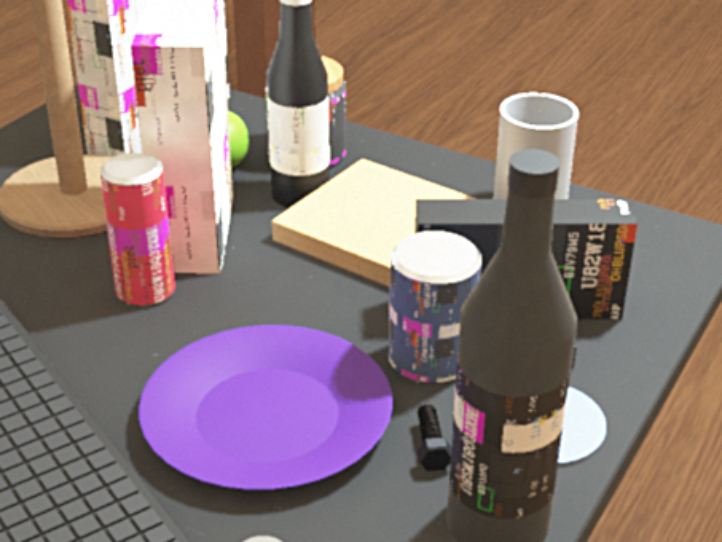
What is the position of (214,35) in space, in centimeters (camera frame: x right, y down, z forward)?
(-13.2, -21.1, 110.1)

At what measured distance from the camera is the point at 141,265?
1.080 metres

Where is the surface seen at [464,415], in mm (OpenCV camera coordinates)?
(69, 96, 808)

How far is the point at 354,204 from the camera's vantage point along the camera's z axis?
47.88 inches

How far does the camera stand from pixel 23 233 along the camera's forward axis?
1210mm

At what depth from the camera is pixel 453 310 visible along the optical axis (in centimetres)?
97.6

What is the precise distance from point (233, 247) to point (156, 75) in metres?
0.214

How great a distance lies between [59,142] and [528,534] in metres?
0.633

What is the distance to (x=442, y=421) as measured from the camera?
0.981 m

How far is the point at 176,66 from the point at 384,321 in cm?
28.8

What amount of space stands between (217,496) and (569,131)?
513mm

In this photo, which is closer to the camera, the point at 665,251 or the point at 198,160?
the point at 198,160

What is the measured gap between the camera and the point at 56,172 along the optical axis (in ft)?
4.207

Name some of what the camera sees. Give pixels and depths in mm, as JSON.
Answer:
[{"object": "plate", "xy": [265, 407], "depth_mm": 988}, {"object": "bolt", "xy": [432, 440], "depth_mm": 925}, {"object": "bottle", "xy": [297, 101], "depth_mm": 1185}, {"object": "keyboard", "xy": [47, 502], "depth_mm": 880}]

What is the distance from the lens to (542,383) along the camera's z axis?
2.532ft

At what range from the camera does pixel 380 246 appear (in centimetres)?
115.4
